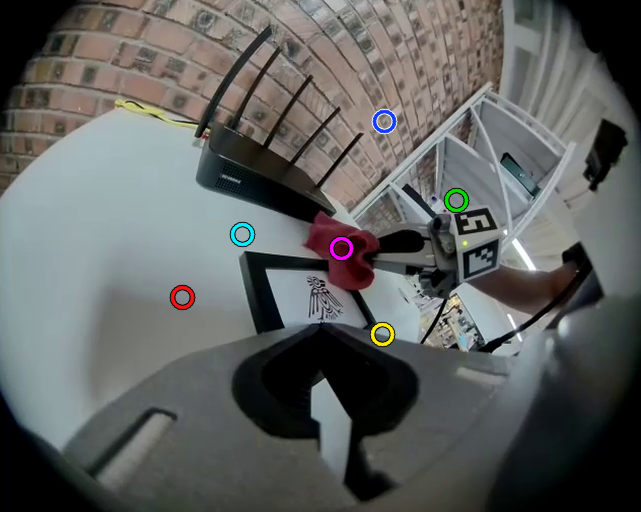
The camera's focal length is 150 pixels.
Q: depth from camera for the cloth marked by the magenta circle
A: 20.6 centimetres
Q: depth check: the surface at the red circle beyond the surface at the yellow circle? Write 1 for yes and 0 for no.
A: 0
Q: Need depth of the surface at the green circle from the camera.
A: 99.4 centimetres
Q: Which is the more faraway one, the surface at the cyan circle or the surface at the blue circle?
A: the surface at the blue circle
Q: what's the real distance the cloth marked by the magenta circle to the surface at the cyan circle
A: 12.4 centimetres
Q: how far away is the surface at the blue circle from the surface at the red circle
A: 74.8 centimetres
